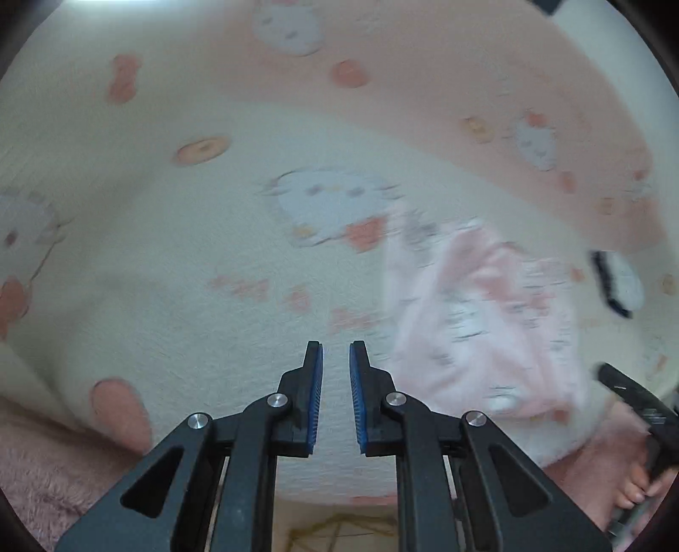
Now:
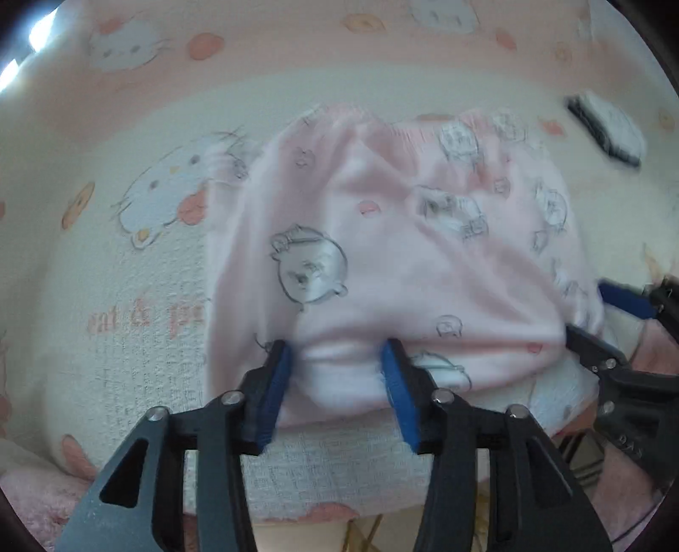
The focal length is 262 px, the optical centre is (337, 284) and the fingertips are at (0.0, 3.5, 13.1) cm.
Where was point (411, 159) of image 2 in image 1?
[512, 279]
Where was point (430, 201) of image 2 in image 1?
[515, 306]
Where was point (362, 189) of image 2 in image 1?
[488, 286]
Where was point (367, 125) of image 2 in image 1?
[504, 251]
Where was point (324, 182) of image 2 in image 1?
[469, 272]
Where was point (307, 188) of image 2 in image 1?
[459, 271]
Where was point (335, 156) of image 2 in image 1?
[480, 260]
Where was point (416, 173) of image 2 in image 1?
[512, 288]
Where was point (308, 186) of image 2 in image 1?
[460, 270]
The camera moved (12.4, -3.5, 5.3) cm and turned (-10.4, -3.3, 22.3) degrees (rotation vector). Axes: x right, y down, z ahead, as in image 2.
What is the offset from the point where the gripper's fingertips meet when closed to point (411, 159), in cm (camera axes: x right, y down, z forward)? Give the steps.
Match in image 1: (512, 279)
Lens distortion: too large to triangulate
Depth ≈ 15.8 cm
Right of the camera ≈ 5.0 cm
Down from the camera ≈ -8.4 cm
From the fingertips = (right, down, depth) − fingertips = (5.0, -8.4, 15.8) − (0.0, 3.5, 13.1) = (5.0, -11.9, 2.7) cm
Between the fingers? no
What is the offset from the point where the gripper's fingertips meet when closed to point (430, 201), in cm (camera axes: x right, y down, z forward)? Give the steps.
Match in image 1: (515, 306)
Lens distortion: too large to triangulate
Depth ≈ 14.2 cm
Right of the camera ≈ 5.5 cm
Down from the camera ≈ -4.9 cm
From the fingertips = (right, down, depth) − fingertips = (5.5, -4.9, 14.2) − (0.0, 3.5, 13.1) = (5.5, -8.4, 1.1) cm
Between the fingers? no
